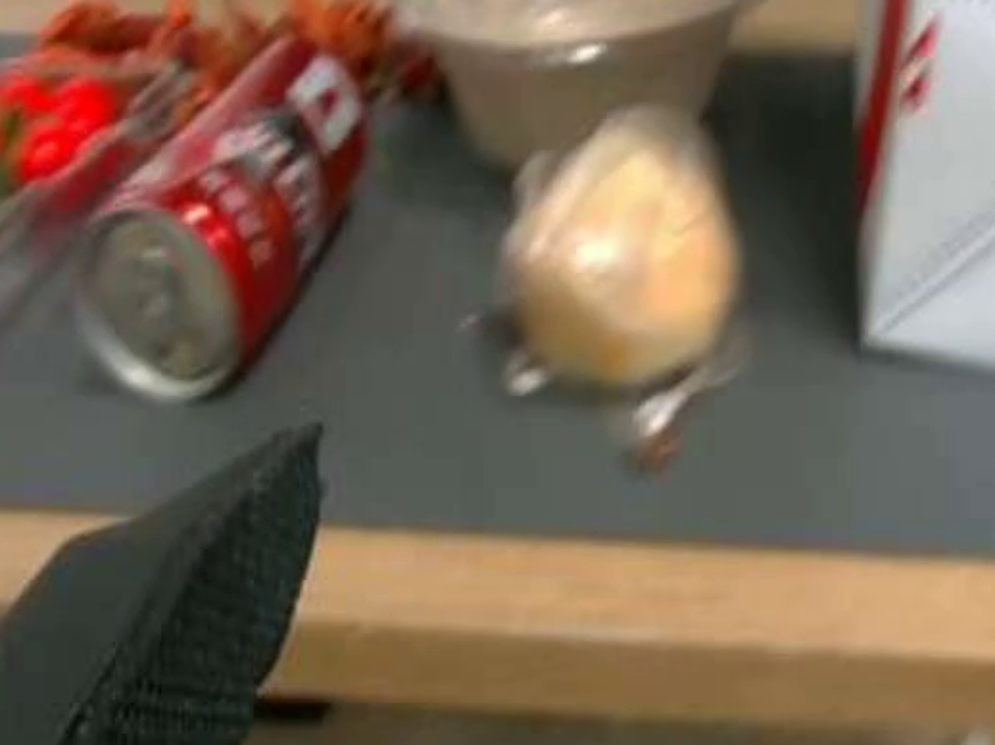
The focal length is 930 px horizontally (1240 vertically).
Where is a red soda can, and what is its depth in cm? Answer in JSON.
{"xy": [202, 244], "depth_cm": 29.3}
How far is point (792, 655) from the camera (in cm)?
23.1
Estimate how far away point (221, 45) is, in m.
0.497
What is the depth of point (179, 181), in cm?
30.4
